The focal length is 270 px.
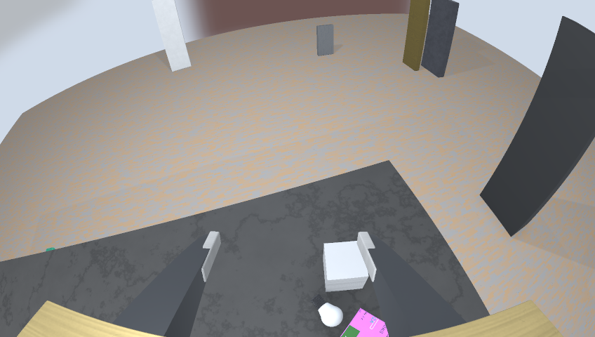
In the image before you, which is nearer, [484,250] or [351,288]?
[351,288]

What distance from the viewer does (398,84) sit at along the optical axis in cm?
243.0

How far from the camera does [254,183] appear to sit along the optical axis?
165.3 centimetres

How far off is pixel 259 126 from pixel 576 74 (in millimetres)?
2059

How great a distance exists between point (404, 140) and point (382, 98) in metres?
0.576

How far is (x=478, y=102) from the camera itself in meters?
2.214

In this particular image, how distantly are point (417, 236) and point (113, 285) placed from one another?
533mm

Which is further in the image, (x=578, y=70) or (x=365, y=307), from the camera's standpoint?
(x=578, y=70)

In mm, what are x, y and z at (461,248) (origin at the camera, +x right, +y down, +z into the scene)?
(909, 442, 1235)

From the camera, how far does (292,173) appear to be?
169.1 centimetres

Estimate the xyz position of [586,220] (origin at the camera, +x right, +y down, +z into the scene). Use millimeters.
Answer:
(2278, 412, 1157)

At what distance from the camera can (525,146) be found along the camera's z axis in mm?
1026

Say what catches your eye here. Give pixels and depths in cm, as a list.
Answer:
- bulb (328,312): 30.8 cm
- block (344,267): 32.5 cm

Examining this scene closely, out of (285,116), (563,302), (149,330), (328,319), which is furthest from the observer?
(285,116)

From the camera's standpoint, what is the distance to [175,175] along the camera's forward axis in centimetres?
173.8

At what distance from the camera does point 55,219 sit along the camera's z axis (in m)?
1.486

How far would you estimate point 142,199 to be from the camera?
1606mm

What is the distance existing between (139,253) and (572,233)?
2401mm
